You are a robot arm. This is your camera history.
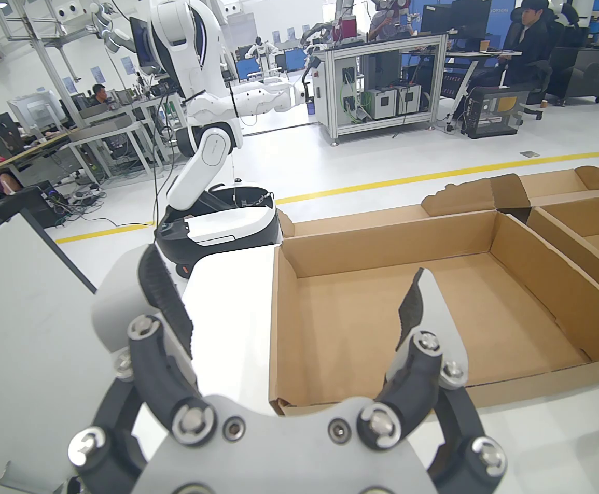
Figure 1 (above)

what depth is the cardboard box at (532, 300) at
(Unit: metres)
0.29 meters
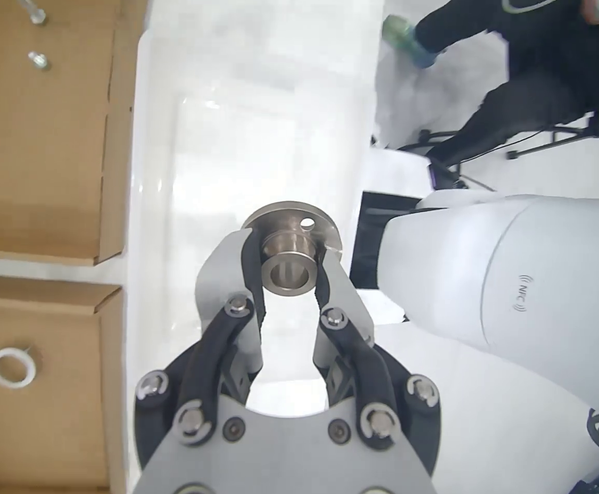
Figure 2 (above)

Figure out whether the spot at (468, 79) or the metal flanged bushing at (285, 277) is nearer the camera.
the metal flanged bushing at (285, 277)
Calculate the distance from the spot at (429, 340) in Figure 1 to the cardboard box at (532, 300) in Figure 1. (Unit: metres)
0.32 meters
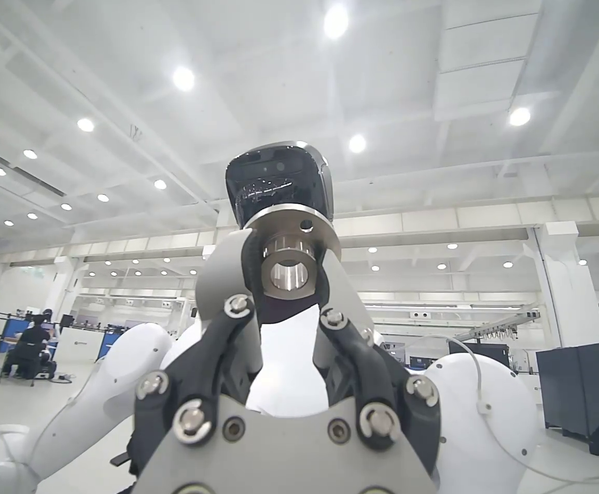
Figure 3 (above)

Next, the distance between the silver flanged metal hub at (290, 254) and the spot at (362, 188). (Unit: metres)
5.83 meters
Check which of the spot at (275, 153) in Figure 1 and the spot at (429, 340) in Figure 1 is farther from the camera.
the spot at (275, 153) in Figure 1
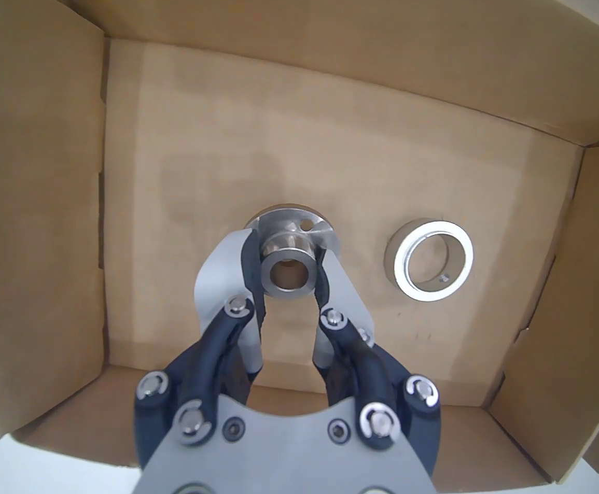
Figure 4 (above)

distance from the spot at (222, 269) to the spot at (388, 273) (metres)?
0.10 meters
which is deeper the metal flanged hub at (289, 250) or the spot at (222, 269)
the metal flanged hub at (289, 250)
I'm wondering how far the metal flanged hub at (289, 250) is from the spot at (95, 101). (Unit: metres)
0.13 meters
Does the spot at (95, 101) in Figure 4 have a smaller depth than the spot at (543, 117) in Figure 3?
yes
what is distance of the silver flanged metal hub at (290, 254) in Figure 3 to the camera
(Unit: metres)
0.13 meters
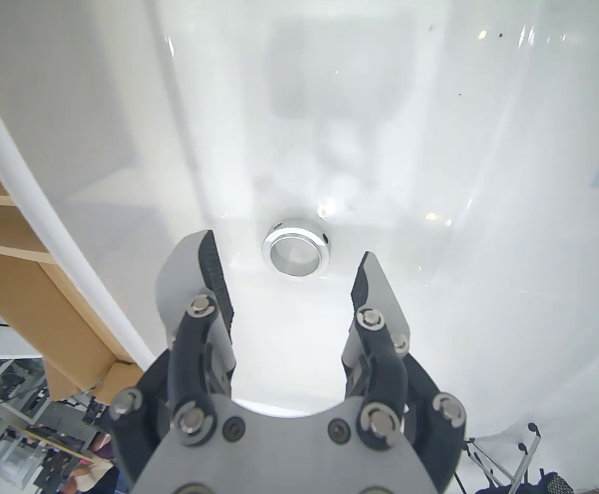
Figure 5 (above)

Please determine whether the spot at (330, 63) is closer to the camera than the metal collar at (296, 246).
yes
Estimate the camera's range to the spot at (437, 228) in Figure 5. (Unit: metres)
0.16 meters
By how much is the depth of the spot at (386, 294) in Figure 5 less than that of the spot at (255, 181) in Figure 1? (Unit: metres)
2.43 meters
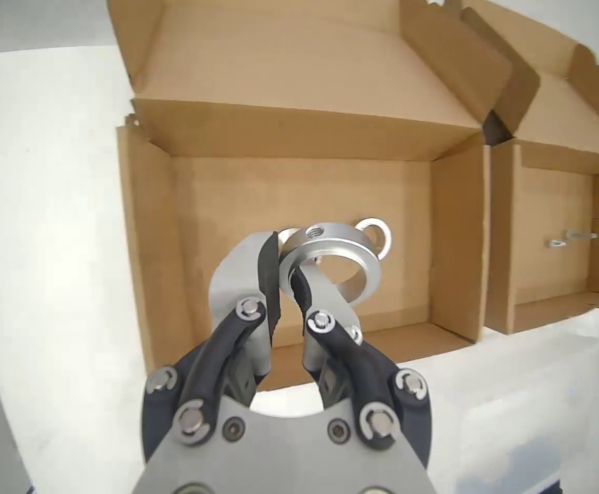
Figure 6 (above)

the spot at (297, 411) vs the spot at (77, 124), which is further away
the spot at (297, 411)
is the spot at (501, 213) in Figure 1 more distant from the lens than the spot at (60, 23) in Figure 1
no
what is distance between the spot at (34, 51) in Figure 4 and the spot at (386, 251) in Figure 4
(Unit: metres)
0.20 meters
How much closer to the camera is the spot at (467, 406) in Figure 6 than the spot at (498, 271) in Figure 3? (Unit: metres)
6.35 meters
